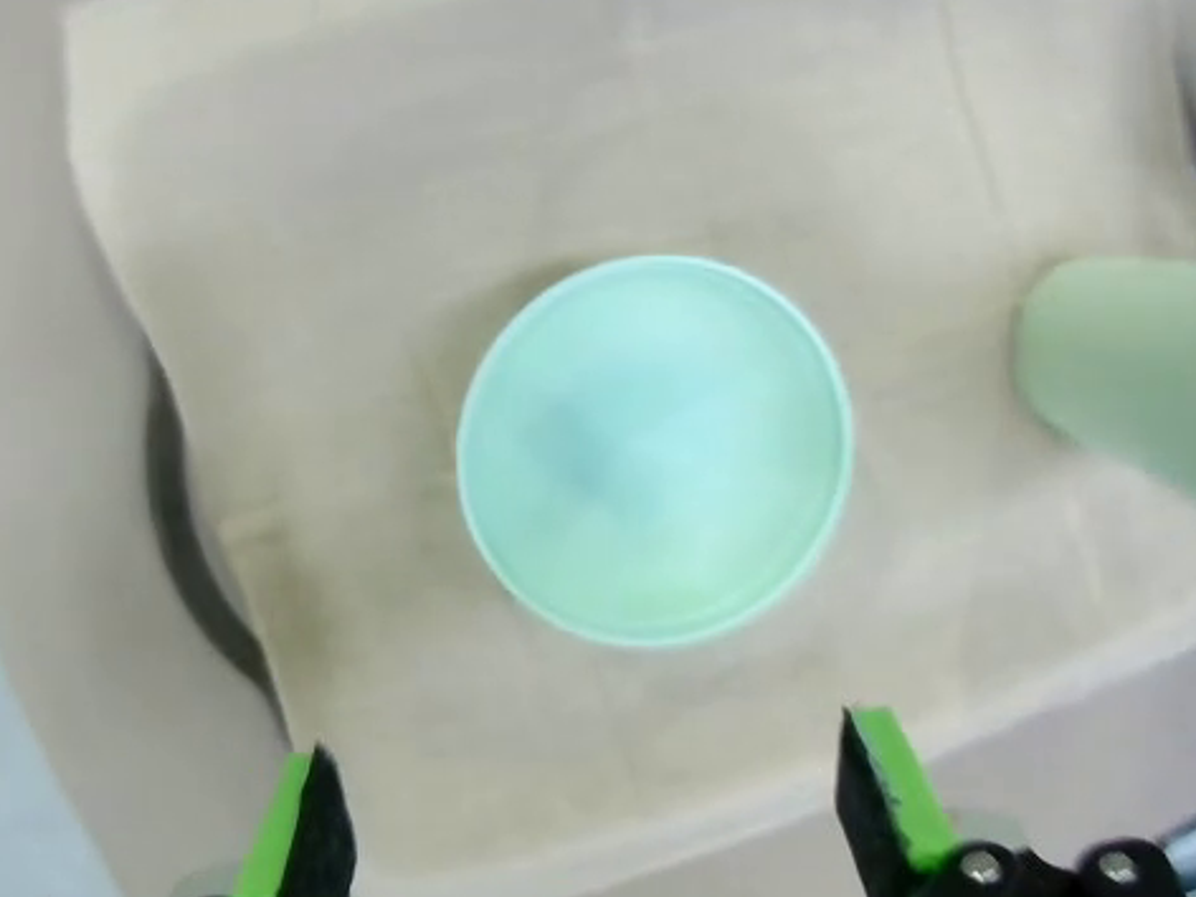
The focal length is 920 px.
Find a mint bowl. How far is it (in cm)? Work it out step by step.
Pixel: (657, 447)
Opposite edges: (457, 452), (852, 452)
Size in the image = 852 - 457 = 395 px
Physical size ≈ 11.8 cm
Distance from the camera = focal length × physical size / size in the image = 920 × 11.8 / 395 = 27.5 cm
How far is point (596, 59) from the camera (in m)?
0.29
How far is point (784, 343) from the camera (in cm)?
26.0
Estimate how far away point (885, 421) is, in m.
0.31
